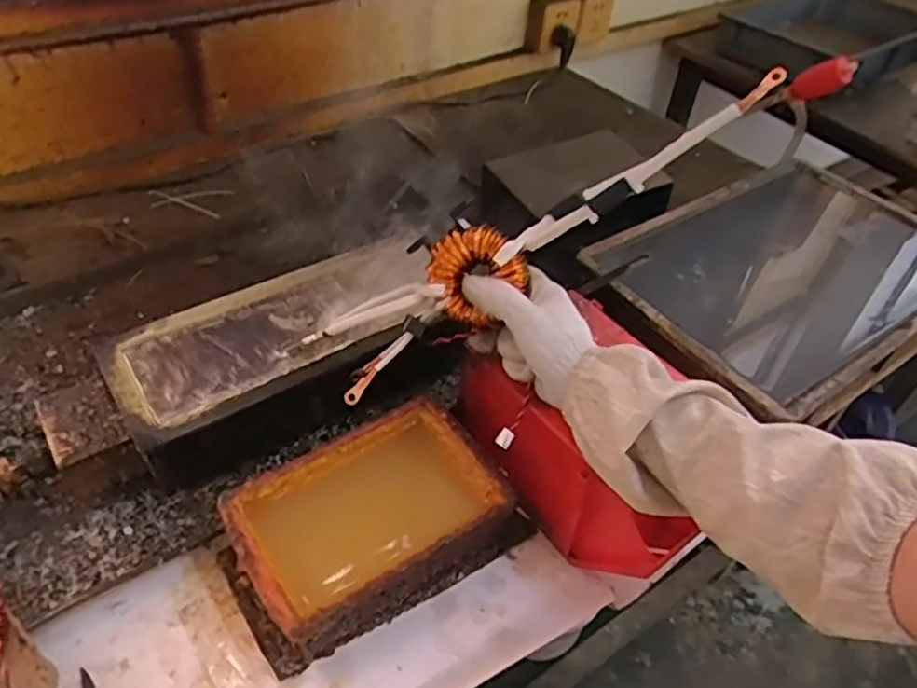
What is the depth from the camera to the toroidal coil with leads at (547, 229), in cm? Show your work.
Edge pixels: (343, 400), (784, 67)
Real size across the line of sight ≈ 43.2 cm
Size in the image = √((784 − 343)² + (400 − 67)²) = 553 px
Focal length ≈ 680 px
Distance from the camera = focal length × real size ÷ size in the image = 680 × 43.2 ÷ 553 = 53.1 cm
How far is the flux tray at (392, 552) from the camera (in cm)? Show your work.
Edge pixels: (236, 598), (484, 457)
Real size across the line of sight ≈ 23.3 cm
Size in the image = √((484 − 236)² + (598 − 457)²) = 285 px
Distance from the camera = focal length × real size ÷ size in the image = 680 × 23.3 ÷ 285 = 55.6 cm
